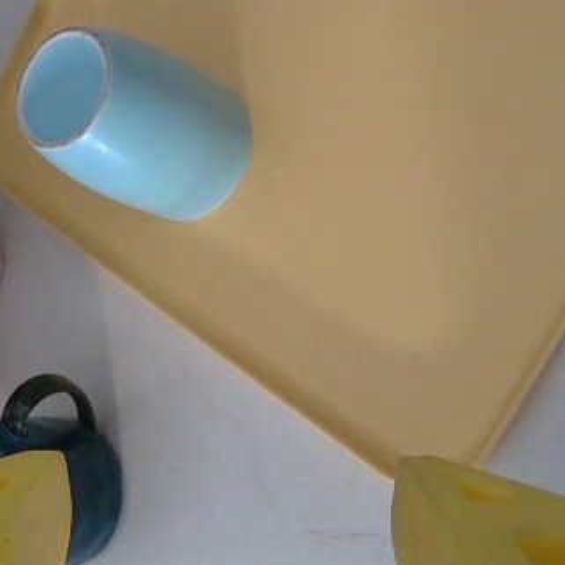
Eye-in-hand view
Seen from the camera, to align the gripper with the mug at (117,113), should I move the gripper left or right?
left
Because of the handle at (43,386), which side of the frame is the risky lane, right or left?
left
If the photo were read like a map with north at the top, which of the mug or the handle would be further south?
the handle
Going to the mug and then back again, does the gripper move leftward first, in the camera's view?
yes
In photo terms, if a rope tied to the handle is pulled leftwards, does the handle move toward the centre or away from the centre?
away from the centre
